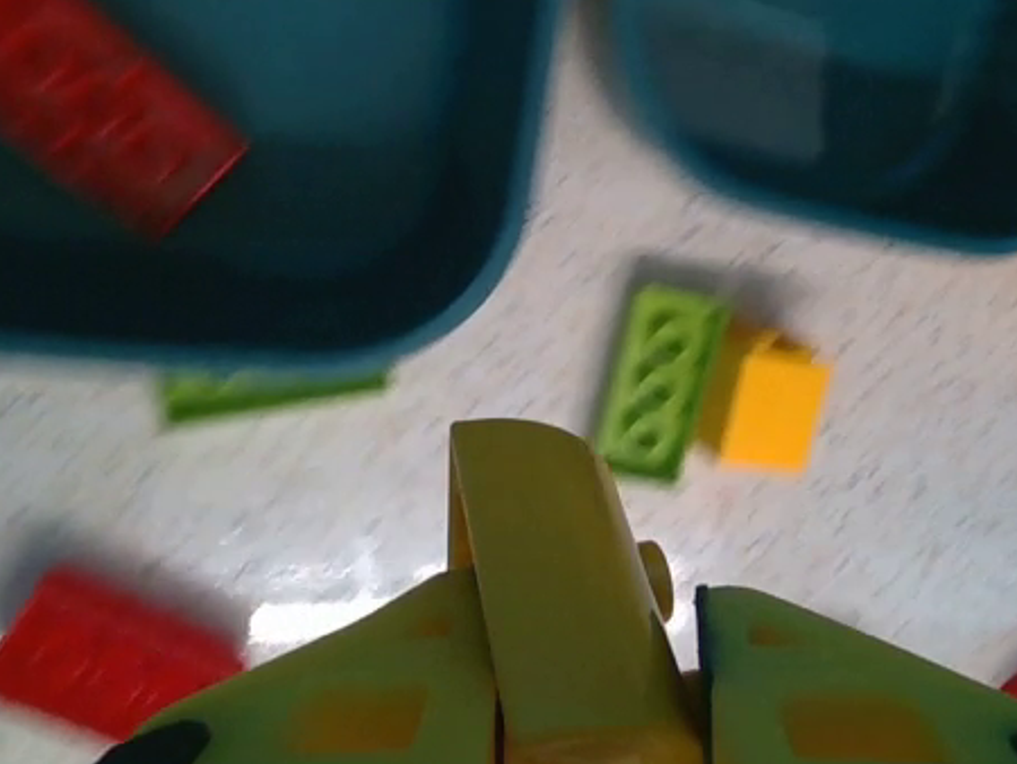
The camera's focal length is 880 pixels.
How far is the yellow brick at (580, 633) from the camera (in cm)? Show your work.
Actual span ≈ 1.5 cm
Edges: (490, 647), (664, 621)
Span in the image = √((664 - 490)² + (647 - 621)²) = 176 px
Depth = focal length · actual span / span in the image = 880 · 1.5 / 176 = 7.5 cm
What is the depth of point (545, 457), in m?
0.084
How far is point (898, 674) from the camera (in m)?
0.070
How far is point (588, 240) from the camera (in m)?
0.278
